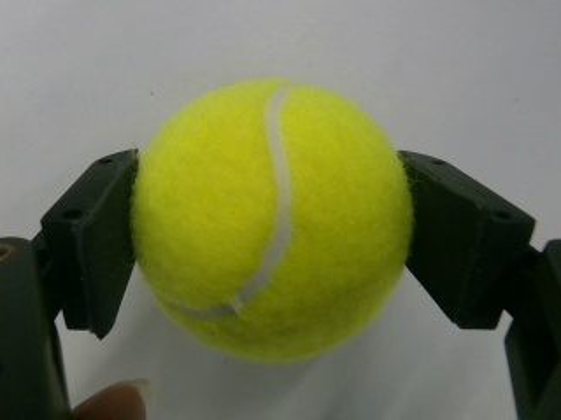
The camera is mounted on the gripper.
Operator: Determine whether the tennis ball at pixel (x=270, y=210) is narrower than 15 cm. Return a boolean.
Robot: True
